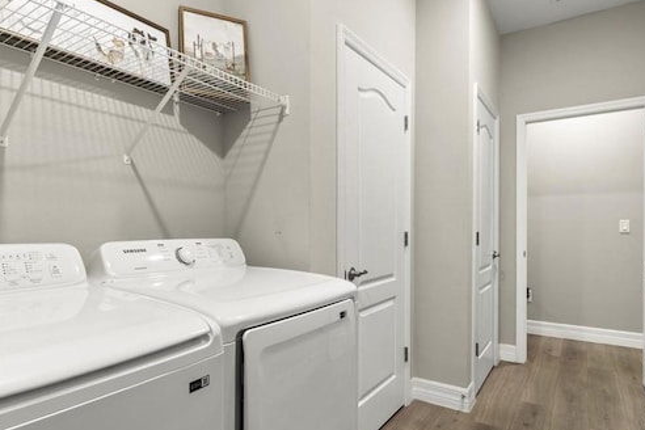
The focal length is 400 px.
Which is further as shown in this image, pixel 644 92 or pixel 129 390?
pixel 644 92

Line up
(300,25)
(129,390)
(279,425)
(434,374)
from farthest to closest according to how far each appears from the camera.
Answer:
(434,374)
(300,25)
(279,425)
(129,390)

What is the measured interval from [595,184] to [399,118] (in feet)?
8.68

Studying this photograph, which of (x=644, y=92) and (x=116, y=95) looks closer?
(x=116, y=95)

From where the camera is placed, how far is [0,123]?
4.00ft

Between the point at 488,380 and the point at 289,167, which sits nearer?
the point at 289,167

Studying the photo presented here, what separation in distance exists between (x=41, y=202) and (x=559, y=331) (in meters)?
4.39

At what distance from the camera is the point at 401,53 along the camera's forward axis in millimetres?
2485

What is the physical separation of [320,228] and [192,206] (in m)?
0.59

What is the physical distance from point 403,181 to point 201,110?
1.25 meters

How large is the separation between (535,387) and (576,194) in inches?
83.4

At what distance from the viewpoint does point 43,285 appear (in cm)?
109

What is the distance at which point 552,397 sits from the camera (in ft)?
8.54

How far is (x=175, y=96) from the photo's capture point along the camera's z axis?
67.2 inches

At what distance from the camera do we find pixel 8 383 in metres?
0.52

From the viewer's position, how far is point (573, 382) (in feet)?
9.40

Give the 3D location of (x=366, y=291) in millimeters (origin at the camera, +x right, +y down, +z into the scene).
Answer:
(218, 385, 2019)

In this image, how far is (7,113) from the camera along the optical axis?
122cm

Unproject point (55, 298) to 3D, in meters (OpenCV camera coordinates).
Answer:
(-0.66, 0.21, 0.99)

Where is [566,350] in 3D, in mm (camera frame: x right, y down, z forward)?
(2157, 1202, 3589)

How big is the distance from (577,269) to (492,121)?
1872 millimetres

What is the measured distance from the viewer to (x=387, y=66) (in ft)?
7.49

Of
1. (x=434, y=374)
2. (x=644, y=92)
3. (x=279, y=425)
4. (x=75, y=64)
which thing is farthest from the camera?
(x=644, y=92)
